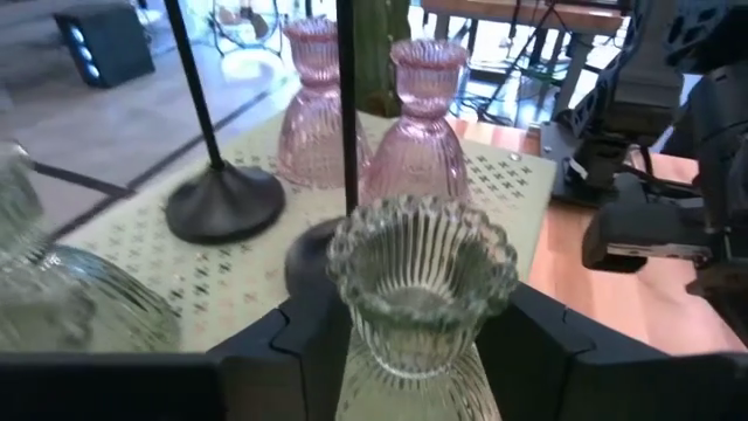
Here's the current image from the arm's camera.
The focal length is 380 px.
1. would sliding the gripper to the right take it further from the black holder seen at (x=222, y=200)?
Yes
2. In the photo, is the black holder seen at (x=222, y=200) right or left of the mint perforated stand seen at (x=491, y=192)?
Left
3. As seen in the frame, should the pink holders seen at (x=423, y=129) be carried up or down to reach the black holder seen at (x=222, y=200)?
Down
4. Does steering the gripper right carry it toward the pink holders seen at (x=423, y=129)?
Yes
